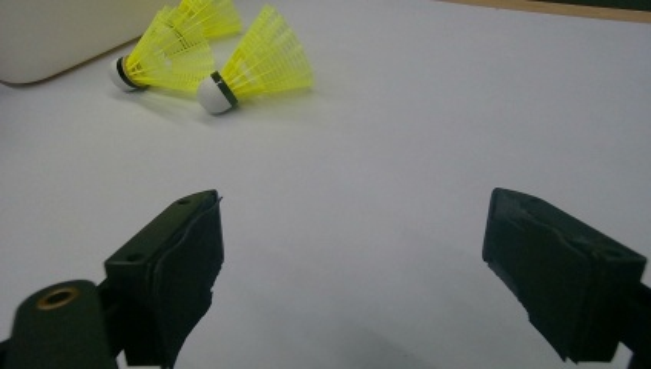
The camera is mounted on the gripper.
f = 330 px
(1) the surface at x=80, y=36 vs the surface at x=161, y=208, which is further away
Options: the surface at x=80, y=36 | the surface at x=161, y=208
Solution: the surface at x=80, y=36
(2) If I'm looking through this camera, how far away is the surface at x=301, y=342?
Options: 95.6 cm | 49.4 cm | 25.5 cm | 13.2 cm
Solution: 13.2 cm
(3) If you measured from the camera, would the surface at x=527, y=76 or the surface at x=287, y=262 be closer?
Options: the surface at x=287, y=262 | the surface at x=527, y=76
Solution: the surface at x=287, y=262
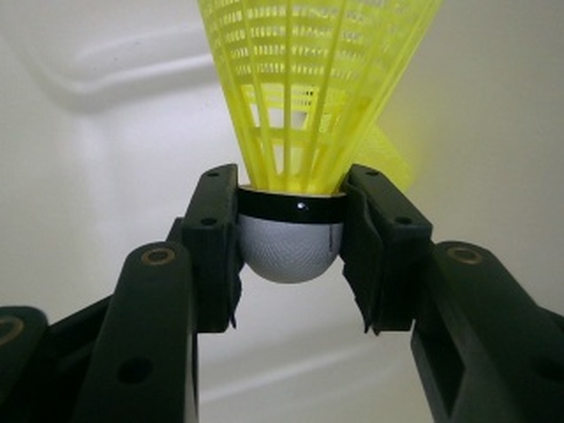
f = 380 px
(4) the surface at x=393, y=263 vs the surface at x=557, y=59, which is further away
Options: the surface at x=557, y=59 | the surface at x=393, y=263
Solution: the surface at x=557, y=59
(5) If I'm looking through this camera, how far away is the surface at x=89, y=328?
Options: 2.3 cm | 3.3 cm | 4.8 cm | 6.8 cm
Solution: 6.8 cm
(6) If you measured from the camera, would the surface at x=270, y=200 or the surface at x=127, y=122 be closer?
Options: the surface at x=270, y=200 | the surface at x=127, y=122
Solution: the surface at x=270, y=200
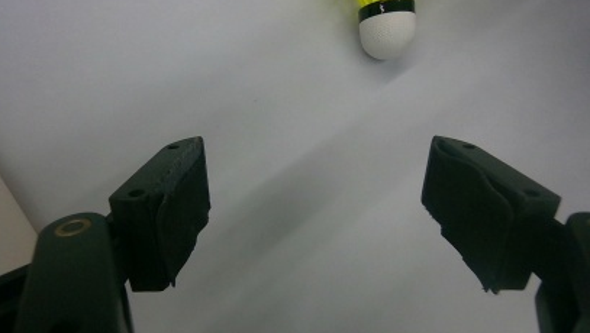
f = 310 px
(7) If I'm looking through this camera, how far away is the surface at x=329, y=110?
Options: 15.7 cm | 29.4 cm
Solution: 15.7 cm
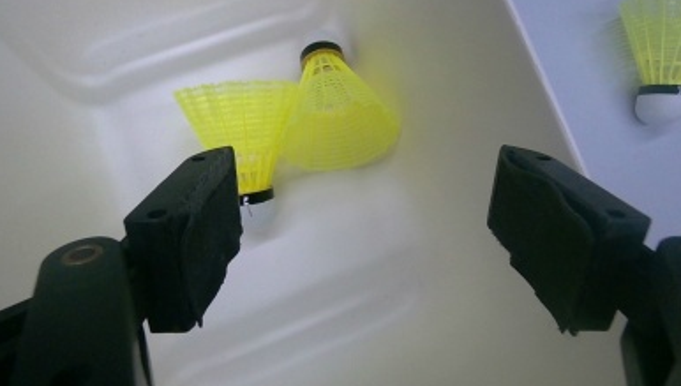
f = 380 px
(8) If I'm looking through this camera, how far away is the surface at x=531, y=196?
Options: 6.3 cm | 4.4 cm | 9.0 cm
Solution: 9.0 cm
